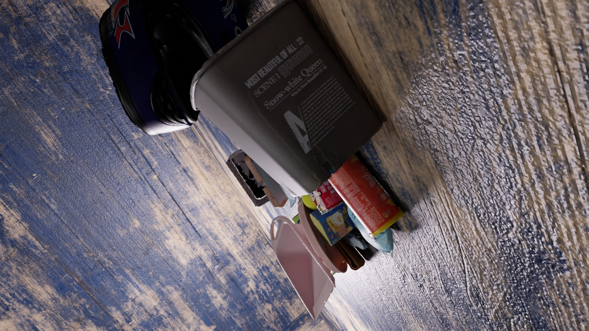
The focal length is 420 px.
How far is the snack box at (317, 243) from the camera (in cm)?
137.4
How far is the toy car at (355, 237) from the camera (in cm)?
105.4
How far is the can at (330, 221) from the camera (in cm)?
100.3
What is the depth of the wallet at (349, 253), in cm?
111.2
